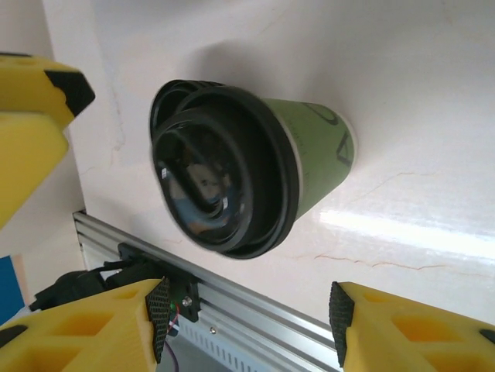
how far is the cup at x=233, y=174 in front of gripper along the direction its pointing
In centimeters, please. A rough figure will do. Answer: To be level with the cup at x=233, y=174, the gripper must still advance 5 cm.
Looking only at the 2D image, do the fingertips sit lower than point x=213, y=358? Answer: No.
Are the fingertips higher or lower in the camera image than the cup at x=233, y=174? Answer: The fingertips are lower in the camera image.
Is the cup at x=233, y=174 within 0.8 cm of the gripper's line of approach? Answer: No
